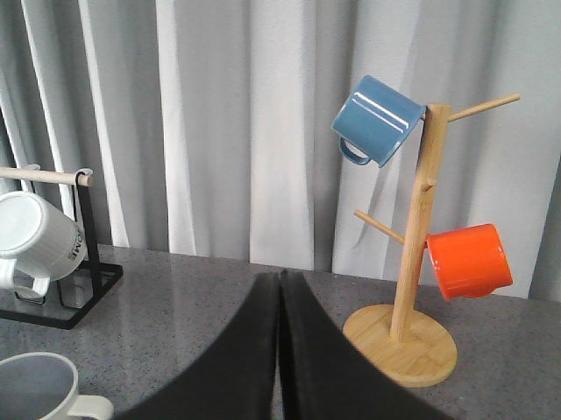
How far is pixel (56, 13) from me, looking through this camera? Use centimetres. 61.5 cm
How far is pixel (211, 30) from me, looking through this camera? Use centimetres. 58.3 cm
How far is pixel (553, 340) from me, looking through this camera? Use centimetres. 54.1 cm
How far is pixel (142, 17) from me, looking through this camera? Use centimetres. 61.4 cm
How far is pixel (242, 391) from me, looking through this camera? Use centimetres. 6.2 cm
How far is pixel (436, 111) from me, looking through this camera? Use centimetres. 41.0 cm
